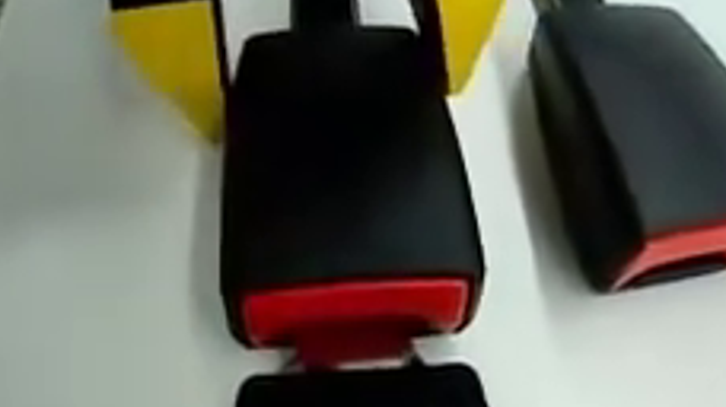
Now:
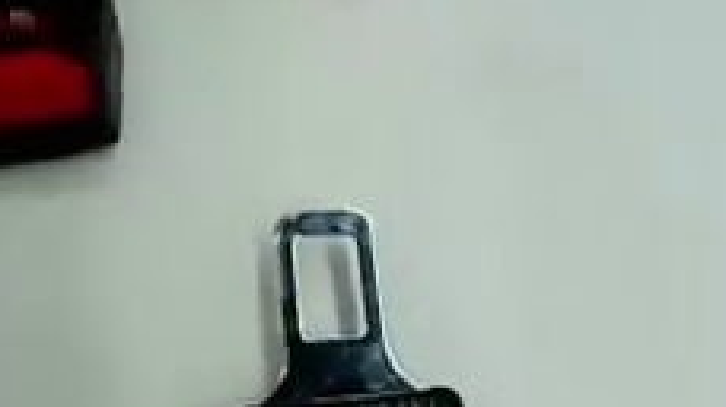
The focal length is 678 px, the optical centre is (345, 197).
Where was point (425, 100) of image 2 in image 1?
out of view
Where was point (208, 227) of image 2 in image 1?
out of view
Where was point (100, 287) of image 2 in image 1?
out of view
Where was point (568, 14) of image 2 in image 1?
out of view
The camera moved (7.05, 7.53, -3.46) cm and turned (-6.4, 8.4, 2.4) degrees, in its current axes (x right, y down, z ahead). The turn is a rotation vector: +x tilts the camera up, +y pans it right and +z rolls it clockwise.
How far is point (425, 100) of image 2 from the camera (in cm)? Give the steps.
Match in image 1: out of view, so can't triangulate
Estimated depth ≈ 19.1 cm
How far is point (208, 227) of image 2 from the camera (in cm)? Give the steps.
Match in image 1: out of view, so can't triangulate
Estimated depth ≈ 16.6 cm
